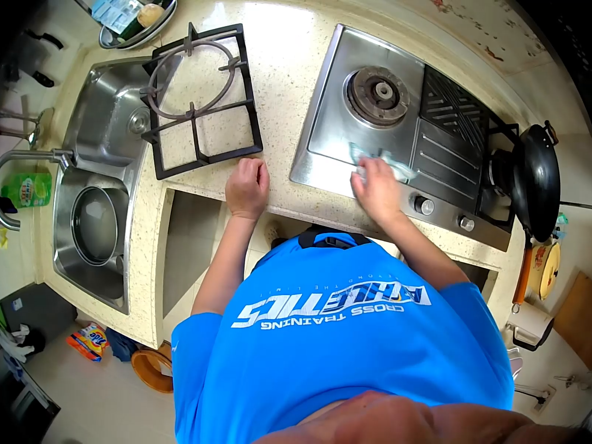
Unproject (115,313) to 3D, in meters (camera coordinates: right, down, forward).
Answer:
(-0.518, 0.250, 0.454)

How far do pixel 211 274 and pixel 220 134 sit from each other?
0.284 metres

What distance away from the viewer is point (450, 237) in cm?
51.1

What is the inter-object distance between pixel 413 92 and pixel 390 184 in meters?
0.296

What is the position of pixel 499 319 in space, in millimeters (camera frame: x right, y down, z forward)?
(870, 418, 613)

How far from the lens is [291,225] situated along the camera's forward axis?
125.5 centimetres

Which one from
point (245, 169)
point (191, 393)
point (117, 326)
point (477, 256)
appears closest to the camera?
point (191, 393)

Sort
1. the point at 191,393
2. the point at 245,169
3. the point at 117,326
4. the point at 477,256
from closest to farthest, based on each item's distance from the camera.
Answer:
the point at 191,393, the point at 245,169, the point at 117,326, the point at 477,256

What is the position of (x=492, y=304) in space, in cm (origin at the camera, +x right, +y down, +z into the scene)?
(74.3, 31.0, 58.2)

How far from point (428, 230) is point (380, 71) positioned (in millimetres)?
403

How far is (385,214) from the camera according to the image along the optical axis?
39.7 centimetres

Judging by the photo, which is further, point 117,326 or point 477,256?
point 477,256

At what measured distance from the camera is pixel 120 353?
1.119 m

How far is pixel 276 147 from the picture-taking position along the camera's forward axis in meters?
0.452

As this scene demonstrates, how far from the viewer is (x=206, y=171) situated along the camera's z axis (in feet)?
1.466

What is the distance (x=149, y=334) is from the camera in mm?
464

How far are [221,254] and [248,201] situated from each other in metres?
0.106

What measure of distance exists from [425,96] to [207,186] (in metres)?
0.567

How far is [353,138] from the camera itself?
0.454m

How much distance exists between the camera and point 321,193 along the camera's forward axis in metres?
0.472

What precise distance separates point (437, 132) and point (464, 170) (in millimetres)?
135

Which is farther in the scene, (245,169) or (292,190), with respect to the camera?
(292,190)

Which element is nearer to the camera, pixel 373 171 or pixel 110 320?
pixel 373 171
